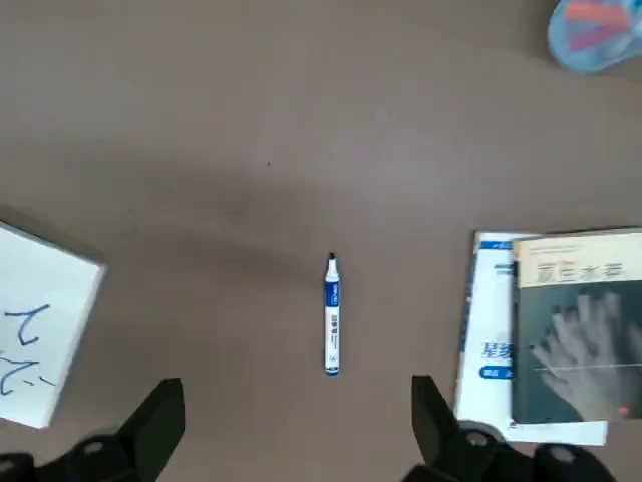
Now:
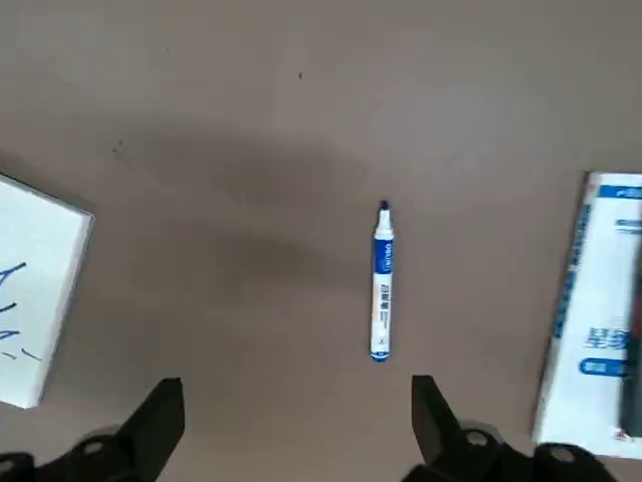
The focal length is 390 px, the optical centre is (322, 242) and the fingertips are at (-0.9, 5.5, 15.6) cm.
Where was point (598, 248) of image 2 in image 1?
[483, 285]
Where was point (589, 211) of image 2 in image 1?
[476, 258]
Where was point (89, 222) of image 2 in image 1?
[103, 271]
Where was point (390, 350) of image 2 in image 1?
[340, 366]
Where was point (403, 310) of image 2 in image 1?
[348, 334]
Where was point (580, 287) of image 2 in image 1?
[474, 313]
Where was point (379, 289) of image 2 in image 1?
[330, 319]
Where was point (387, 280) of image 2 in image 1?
[335, 312]
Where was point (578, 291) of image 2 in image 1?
[473, 316]
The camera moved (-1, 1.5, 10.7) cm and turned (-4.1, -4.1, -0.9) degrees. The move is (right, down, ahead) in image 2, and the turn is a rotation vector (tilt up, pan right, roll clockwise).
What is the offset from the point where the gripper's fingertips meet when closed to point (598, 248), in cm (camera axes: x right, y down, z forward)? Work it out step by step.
In image 1: (483, 285)
Lens distortion: small
With the camera's turn undone = (483, 285) rotated by (4.1, 4.1, 0.9) degrees = (515, 261)
Shift in x = 515 - 598 = -83 px
Pixels from centre = 515 - 322 = 193 px
Depth = (focal length * move right - pixels from centre * move ahead) / shift = (390 * (-1) - 193 * 10.7) / (-83) = (-390 - 2065.1) / (-83) = -2455.1 / (-83) = 29.6 cm
Right of the camera: about 21.2 cm
Down from the camera: about 0.4 cm
Offset = (right, down, depth) - fingertips = (21.2, 0.4, 29.6) - (-0.9, 5.5, 15.6) = (22.1, -5.1, 14.0) cm
Would closing now pinch that exact spot? no
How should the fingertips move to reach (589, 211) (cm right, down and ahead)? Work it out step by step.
In image 1: (476, 258)
Lens distortion: small
With the camera's turn undone = (476, 258) rotated by (4.1, 4.1, 0.9) degrees = (509, 233)
Shift in x = 509 - 589 = -80 px
Pixels from centre = 509 - 322 = 187 px
Depth = (focal length * move right - pixels from centre * move ahead) / shift = (390 * (-1) - 187 * 10.7) / (-80) = (-390 - 2000.9) / (-80) = -2390.9 / (-80) = 29.9 cm
Right of the camera: about 20.7 cm
Down from the camera: about -2.4 cm
Offset = (right, down, depth) - fingertips = (20.7, -2.4, 29.9) - (-0.9, 5.5, 15.6) = (21.6, -7.9, 14.3) cm
Would closing now pinch that exact spot? no
